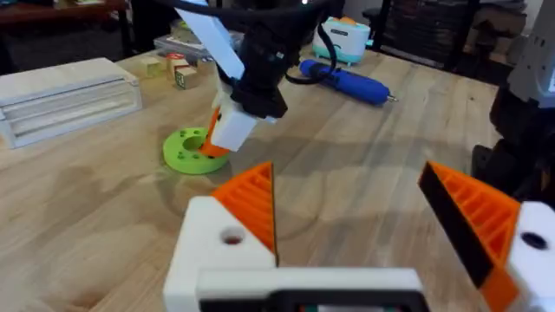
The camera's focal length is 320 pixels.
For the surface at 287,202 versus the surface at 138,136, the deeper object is the surface at 138,136.
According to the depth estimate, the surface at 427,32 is 1679 mm from the camera.
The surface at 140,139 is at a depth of 460 mm.
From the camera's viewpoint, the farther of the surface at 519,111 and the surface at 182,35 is the surface at 182,35.
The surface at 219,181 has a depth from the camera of 408 mm.
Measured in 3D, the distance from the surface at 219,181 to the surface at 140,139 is 147 mm.
